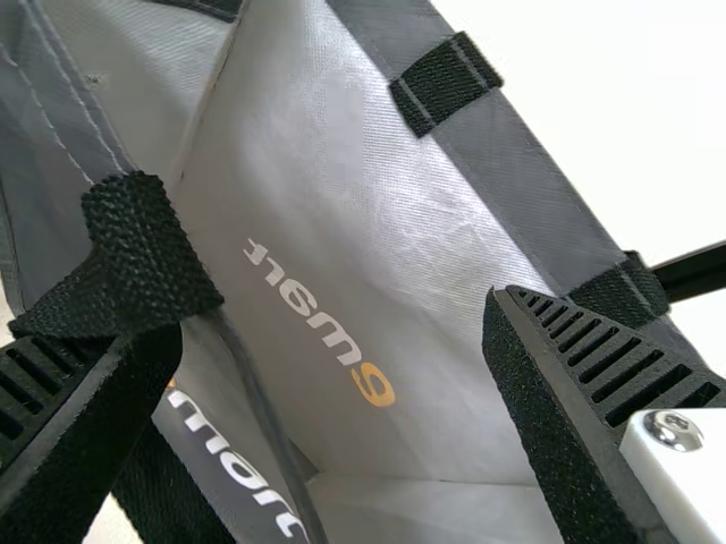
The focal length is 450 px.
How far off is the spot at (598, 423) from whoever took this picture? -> 2.7 inches
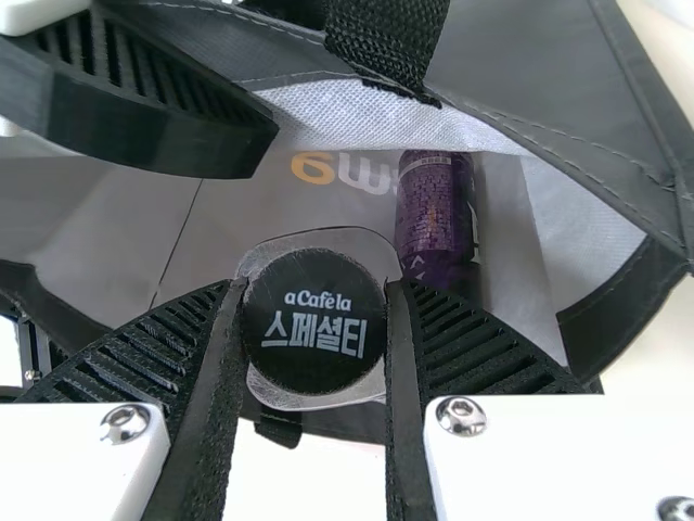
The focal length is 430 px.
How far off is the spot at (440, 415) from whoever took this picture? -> 2.6 inches
